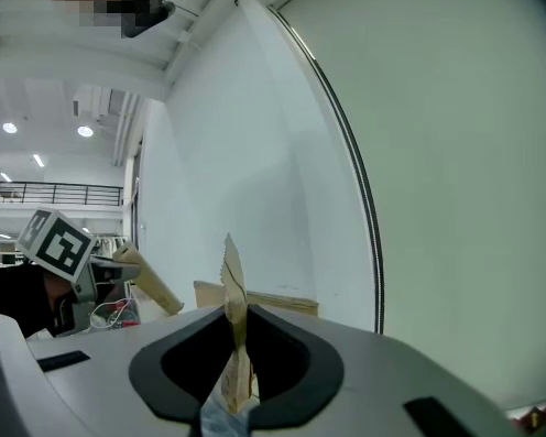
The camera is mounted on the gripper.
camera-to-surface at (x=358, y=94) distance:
48.5 centimeters
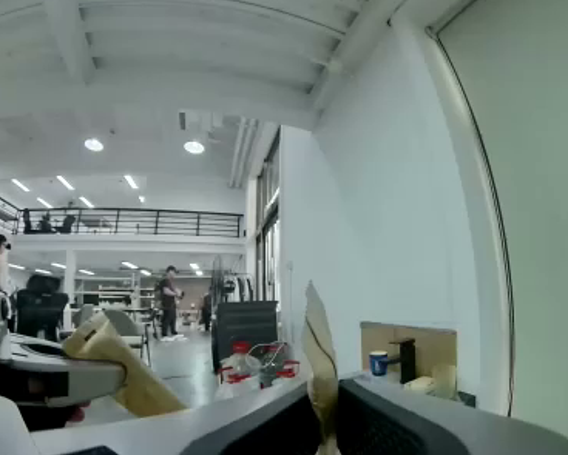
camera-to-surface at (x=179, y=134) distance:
561.4 centimeters
